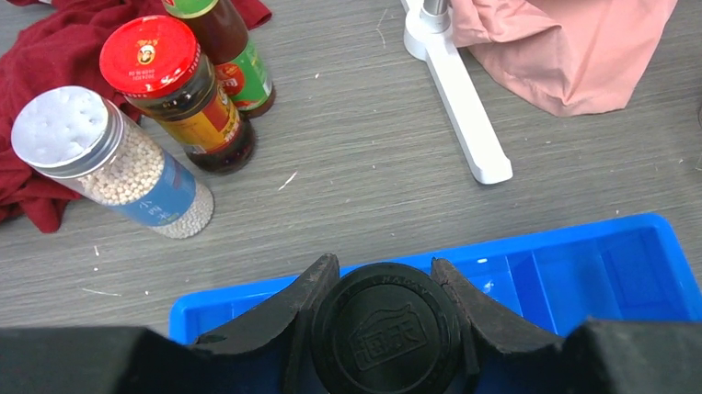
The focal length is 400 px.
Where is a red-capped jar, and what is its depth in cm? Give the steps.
Pixel: (155, 66)
Opposite edges: (157, 121), (211, 64)
Span in the image = sqrt((211 - 157)^2 + (121 - 64)^2) = 79 px
Actual span: about 5.7 cm
Distance from the camera = focal length * actual span / span in the image = 400 * 5.7 / 79 = 28.9 cm
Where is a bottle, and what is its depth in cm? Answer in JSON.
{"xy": [78, 140], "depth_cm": 23.1}
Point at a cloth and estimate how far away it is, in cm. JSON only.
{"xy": [49, 61], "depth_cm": 35.2}
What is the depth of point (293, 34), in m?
0.439
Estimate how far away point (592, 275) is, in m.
0.343
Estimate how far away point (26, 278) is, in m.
0.358
